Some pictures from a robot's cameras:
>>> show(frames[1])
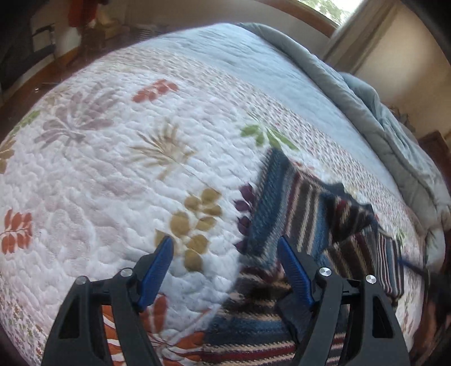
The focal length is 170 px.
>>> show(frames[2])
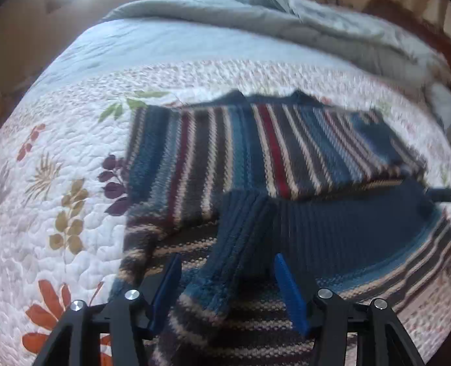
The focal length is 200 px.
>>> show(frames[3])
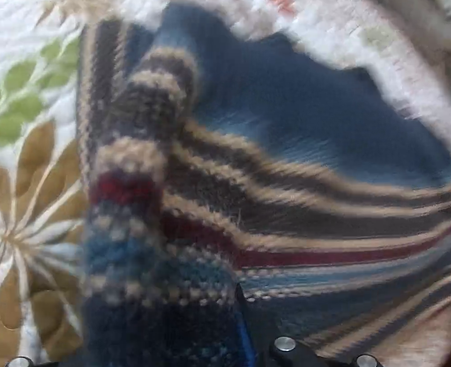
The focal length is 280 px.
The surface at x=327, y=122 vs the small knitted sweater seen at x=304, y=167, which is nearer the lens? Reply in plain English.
The nearer to the camera, of the surface at x=327, y=122 and the small knitted sweater seen at x=304, y=167, is the small knitted sweater seen at x=304, y=167.
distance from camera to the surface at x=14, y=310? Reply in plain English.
Measured from the camera, the surface at x=14, y=310 is 9.3 centimetres away.
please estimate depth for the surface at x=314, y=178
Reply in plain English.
From the viewpoint of this photo, the surface at x=314, y=178 is 16.4 centimetres away.
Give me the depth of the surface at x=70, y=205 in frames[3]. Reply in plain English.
The distance between the lens and the surface at x=70, y=205 in frames[3] is 12.5 centimetres.
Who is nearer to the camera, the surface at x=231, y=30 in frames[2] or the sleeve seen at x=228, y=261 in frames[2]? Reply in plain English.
When the surface at x=231, y=30 in frames[2] and the sleeve seen at x=228, y=261 in frames[2] are compared by distance to the camera, the closer is the sleeve seen at x=228, y=261 in frames[2].
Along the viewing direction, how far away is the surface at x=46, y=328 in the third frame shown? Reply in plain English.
The surface at x=46, y=328 in the third frame shown has a depth from the camera of 9.8 centimetres.
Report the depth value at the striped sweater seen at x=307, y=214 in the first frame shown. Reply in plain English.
The distance from the camera to the striped sweater seen at x=307, y=214 in the first frame shown is 23.9 centimetres.
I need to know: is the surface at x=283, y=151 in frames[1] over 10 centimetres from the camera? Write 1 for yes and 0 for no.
1
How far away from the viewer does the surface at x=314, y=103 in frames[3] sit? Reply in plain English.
The surface at x=314, y=103 in frames[3] sits 18.8 centimetres from the camera.
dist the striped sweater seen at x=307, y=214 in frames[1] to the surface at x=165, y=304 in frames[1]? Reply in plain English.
From the striped sweater seen at x=307, y=214 in frames[1] to the surface at x=165, y=304 in frames[1] it is 22.1 centimetres.
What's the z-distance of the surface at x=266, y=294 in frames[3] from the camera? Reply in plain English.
Measured from the camera, the surface at x=266, y=294 in frames[3] is 13.2 centimetres away.
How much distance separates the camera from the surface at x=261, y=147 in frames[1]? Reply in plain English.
Measured from the camera, the surface at x=261, y=147 in frames[1] is 28.5 centimetres away.
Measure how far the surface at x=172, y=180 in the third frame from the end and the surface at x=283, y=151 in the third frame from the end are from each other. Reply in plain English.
The surface at x=172, y=180 in the third frame from the end and the surface at x=283, y=151 in the third frame from the end sit about 21.0 centimetres from each other.
